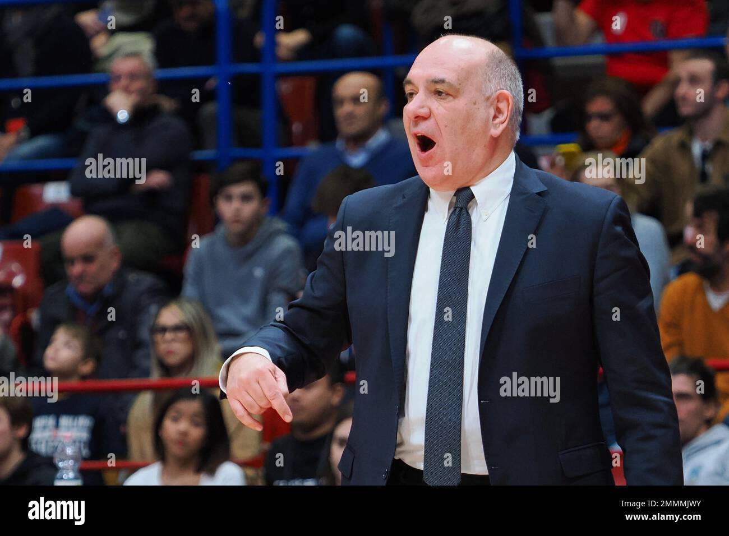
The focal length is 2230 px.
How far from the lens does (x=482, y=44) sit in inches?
151

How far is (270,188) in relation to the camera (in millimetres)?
10266

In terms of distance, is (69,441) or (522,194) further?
(69,441)

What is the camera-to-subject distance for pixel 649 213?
8734 mm

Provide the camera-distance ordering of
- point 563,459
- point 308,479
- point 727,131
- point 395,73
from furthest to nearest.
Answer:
point 395,73 → point 727,131 → point 308,479 → point 563,459

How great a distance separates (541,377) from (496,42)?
527 cm

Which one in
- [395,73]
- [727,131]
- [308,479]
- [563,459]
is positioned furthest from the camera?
[395,73]

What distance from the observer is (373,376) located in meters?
3.76

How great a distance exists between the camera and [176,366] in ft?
26.8

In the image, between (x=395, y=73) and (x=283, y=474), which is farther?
(x=395, y=73)

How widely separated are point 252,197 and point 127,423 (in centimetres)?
147

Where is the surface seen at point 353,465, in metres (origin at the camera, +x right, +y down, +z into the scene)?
(-0.02, 0.33, 3.76)

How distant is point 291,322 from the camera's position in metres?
3.88

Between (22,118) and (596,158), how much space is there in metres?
4.44

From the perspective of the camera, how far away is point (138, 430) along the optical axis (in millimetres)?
7738

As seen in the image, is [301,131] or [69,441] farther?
[301,131]

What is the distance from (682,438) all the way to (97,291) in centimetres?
305

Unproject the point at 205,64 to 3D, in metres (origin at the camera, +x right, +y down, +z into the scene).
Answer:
(-0.78, -1.00, 10.93)

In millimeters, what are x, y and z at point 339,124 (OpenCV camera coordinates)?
(-103, -593, 9187)

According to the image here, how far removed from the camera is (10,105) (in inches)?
466

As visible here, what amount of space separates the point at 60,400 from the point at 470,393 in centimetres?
462

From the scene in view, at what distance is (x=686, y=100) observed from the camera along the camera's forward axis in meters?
8.73

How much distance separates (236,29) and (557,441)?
24.4 ft
